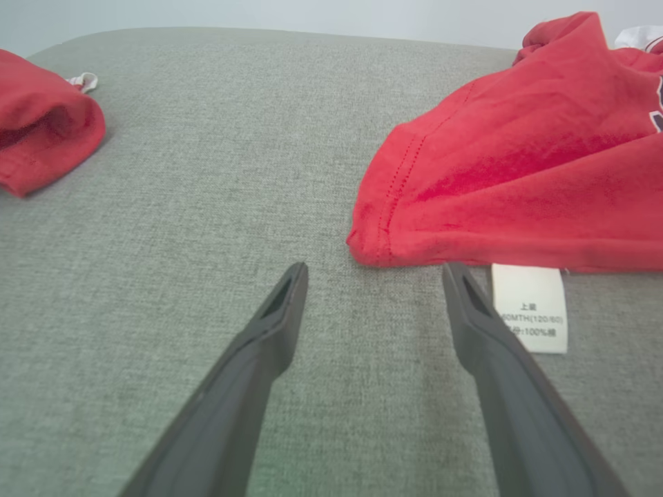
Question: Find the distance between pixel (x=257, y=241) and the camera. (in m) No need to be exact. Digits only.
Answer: 0.15

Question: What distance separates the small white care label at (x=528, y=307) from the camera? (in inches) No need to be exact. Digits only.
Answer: 5

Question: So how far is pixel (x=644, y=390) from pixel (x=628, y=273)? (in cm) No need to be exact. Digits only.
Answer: 5

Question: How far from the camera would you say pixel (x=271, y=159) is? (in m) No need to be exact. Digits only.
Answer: 0.18

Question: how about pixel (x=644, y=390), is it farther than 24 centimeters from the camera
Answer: no

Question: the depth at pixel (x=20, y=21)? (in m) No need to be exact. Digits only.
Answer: 0.52

